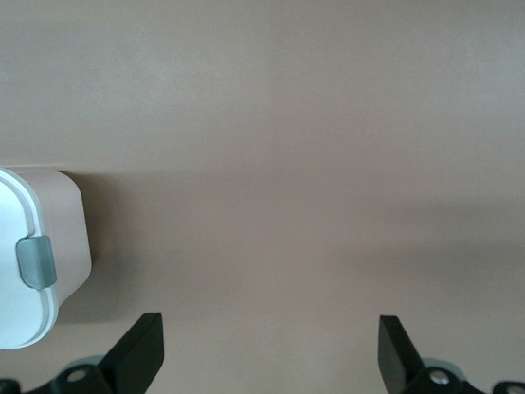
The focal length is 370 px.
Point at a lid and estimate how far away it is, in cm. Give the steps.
Location: (26, 308)
Endpoints: (25, 182), (25, 346)
Span in pixels = 346 - 182 = 164 px
Physical span ≈ 21.1 cm
Depth = focal length × physical span / span in pixels = 370 × 21.1 / 164 = 47.6 cm
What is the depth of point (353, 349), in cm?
62.8
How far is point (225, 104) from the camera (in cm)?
56.0
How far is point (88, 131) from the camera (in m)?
0.567
